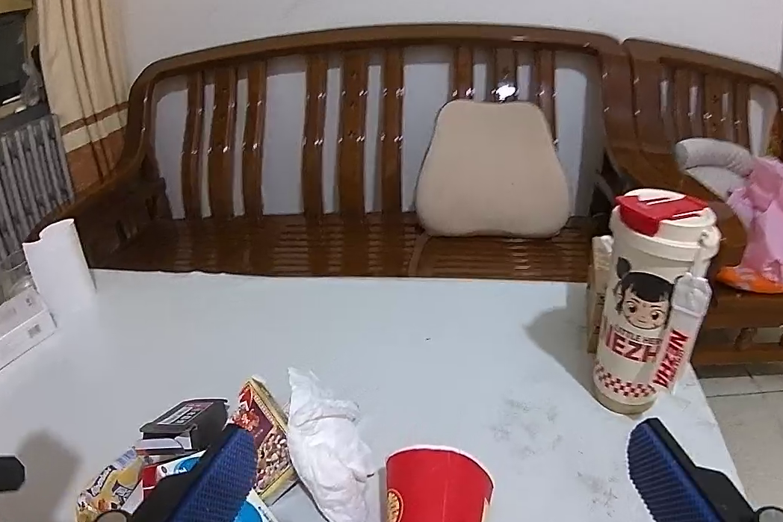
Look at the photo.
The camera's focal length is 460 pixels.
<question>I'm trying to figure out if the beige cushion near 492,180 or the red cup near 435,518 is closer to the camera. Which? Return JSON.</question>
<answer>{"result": "red cup"}</answer>
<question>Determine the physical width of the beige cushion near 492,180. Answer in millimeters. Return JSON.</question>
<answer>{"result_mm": 388}</answer>
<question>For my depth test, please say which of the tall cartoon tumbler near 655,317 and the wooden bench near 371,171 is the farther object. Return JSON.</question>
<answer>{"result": "wooden bench"}</answer>
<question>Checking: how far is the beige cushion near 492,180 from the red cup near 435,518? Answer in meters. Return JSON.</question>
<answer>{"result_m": 1.042}</answer>
